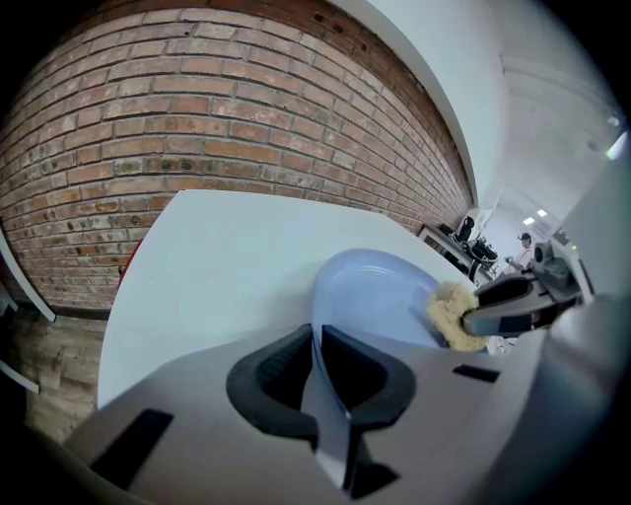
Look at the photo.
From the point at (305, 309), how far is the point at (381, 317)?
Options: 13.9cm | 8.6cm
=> 8.6cm
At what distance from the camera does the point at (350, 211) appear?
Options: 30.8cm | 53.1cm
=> 53.1cm
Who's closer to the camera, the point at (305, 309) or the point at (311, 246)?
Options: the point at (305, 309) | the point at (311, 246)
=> the point at (305, 309)
